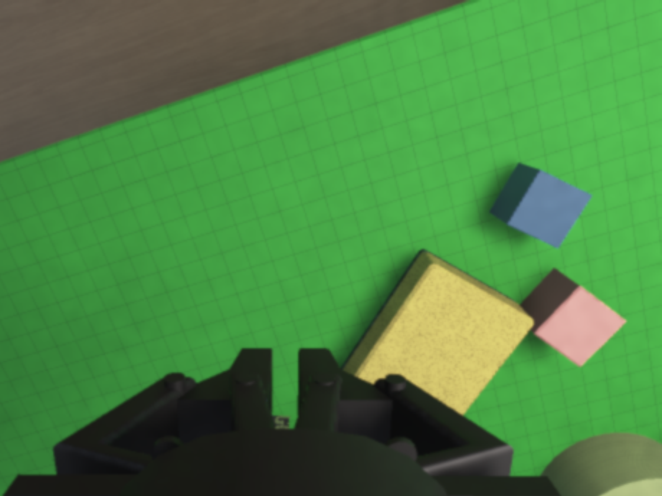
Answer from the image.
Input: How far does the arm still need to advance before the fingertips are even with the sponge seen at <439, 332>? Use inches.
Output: Close to 7 in.
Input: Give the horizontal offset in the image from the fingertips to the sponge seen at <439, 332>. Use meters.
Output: 0.09 m right, roughly.
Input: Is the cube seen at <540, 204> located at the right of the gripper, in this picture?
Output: yes
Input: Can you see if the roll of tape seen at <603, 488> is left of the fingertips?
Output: no
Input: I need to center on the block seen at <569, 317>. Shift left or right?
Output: Right, as far as I can tell.
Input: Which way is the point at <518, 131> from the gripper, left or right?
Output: It's right for the point at <518, 131>.
